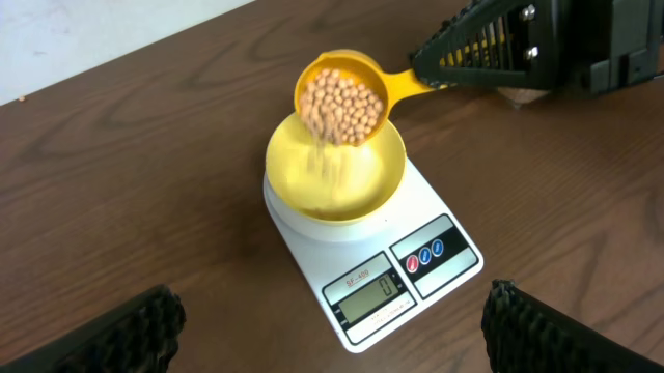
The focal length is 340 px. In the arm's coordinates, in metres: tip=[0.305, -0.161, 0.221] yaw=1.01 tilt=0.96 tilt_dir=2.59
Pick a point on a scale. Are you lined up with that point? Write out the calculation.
Scale: at (384, 263)
Going straight down, the gripper lands at: (333, 349)
Gap right in the image ≈ 0.045 m
Gap up in the image ≈ 0.071 m
Image right, in the arm's axes = (cos(yaw), sin(yaw)) = (cos(1.01), sin(1.01)) = (0.532, 0.847)
Image up, in the arm's axes = (-sin(yaw), cos(yaw)) = (-0.847, 0.532)
Move = gap right × image right + gap up × image up = 0.045 × (0.532, 0.847) + 0.071 × (-0.847, 0.532) = (-0.036, 0.076) m
New position = tip + move = (0.305, -0.161) + (-0.036, 0.076) = (0.269, -0.085) m
Distance to move = √((-0.036)² + 0.076²) = 0.084 m
Lined up (within 0.02 m)? 0.084 ≥ 0.02, so no
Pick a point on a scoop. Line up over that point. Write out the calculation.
Scoop: at (399, 86)
Going straight down, the gripper lands at: (333, 349)
Gap right in the image ≈ 0.040 m
Gap up in the image ≈ 0.142 m
Image right, in the arm's axes = (cos(yaw), sin(yaw)) = (cos(1.01), sin(1.01)) = (0.532, 0.847)
Image up, in the arm's axes = (-sin(yaw), cos(yaw)) = (-0.847, 0.532)
Move = gap right × image right + gap up × image up = 0.040 × (0.532, 0.847) + 0.142 × (-0.847, 0.532) = (-0.099, 0.109) m
New position = tip + move = (0.305, -0.161) + (-0.099, 0.109) = (0.206, -0.052) m
Distance to move = √((-0.099)² + 0.109²) = 0.147 m
Lined up already (within 0.02 m)? 0.147 ≥ 0.02, so no
